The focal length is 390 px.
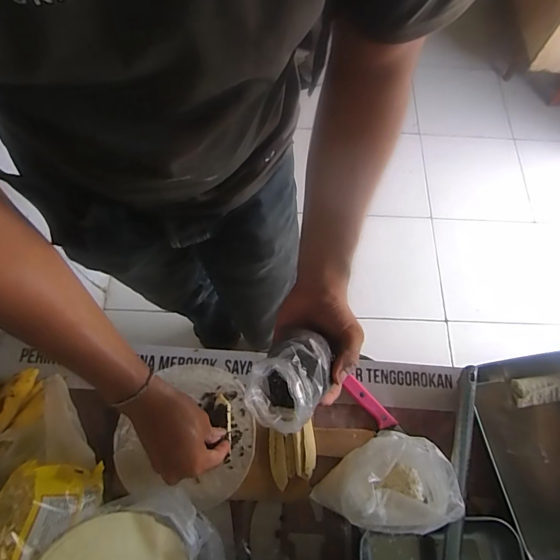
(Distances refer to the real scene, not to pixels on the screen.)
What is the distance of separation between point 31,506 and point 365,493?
1.135 ft

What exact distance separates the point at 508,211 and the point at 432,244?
0.44 metres

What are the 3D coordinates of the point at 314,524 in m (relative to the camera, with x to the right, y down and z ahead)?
(0.045, 0.316, 0.509)

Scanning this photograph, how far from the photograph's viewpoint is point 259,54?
24.0cm

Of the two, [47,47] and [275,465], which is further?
[275,465]

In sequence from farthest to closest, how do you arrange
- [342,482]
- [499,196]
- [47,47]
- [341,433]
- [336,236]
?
1. [499,196]
2. [341,433]
3. [342,482]
4. [336,236]
5. [47,47]

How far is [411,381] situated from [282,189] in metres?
0.34

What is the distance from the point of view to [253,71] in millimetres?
258

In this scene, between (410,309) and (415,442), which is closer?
(415,442)

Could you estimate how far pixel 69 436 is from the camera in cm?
47.4

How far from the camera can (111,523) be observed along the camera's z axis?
17.30 inches

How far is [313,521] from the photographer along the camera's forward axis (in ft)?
1.68

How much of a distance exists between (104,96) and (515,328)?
4.680ft

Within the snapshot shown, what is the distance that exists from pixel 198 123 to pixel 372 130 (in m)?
0.16

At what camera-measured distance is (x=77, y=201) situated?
43.4cm

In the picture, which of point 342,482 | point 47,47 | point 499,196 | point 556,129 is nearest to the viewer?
point 47,47

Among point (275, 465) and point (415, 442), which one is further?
point (275, 465)

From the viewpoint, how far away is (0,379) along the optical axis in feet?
1.82

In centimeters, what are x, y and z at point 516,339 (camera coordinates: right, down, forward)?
(78.2, 19.7, 130.4)

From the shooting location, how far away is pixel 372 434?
551mm

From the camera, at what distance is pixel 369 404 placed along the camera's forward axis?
0.56m

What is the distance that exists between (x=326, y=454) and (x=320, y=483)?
0.119ft

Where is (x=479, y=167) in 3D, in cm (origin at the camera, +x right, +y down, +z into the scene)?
(89.0, -50.1, 175.7)
